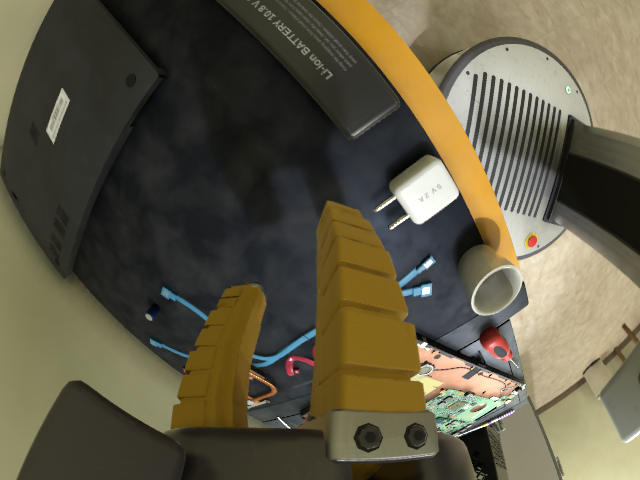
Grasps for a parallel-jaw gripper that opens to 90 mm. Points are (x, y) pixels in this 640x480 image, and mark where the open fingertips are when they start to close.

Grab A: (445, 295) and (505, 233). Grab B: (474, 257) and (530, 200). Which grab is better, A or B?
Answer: A

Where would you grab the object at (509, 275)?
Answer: [[453, 298], [511, 245]]

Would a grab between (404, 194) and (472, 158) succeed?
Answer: No

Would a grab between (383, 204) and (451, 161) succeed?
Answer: Yes

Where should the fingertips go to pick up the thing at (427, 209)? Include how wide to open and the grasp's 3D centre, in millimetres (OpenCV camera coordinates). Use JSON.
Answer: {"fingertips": [[387, 210], [452, 162]], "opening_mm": 65, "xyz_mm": [78, -41, 186]}

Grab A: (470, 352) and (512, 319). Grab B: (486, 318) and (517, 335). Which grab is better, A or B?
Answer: A

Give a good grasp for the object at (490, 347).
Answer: [[479, 349], [507, 327]]

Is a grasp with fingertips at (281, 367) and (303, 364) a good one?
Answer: Yes

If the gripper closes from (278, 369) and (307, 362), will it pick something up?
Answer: Yes

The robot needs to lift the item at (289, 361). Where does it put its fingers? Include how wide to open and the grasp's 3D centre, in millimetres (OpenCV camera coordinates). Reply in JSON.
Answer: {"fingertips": [[279, 366], [304, 364]], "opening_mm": 33, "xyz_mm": [-35, 158, 296]}

